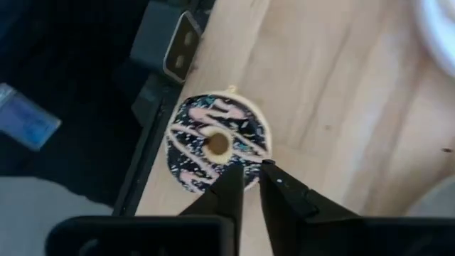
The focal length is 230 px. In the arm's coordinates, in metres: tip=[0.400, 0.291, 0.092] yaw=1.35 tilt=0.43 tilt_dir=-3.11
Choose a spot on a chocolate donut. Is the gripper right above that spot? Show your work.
Chocolate donut: at (217, 142)
Going straight down, the gripper lands at: (252, 157)
Offset right in the image ≈ -0.026 m
Offset up in the image ≈ 0.013 m
Image right, in the arm's axes = (cos(yaw), sin(yaw)) = (cos(1.35), sin(1.35)) = (0.219, 0.976)
Image up, in the arm's axes = (-sin(yaw), cos(yaw)) = (-0.976, 0.219)
Move = offset right × image right + offset up × image up = -0.026 × (0.219, 0.976) + 0.013 × (-0.976, 0.219) = (-0.018, -0.023) m
Target = tip + move = (0.400, 0.291) + (-0.018, -0.023) = (0.382, 0.268) m
Length of the move = √((-0.018)² + (-0.023)²) = 0.029 m
Lined up (within 0.02 m)? 0.029 ≥ 0.02, so no
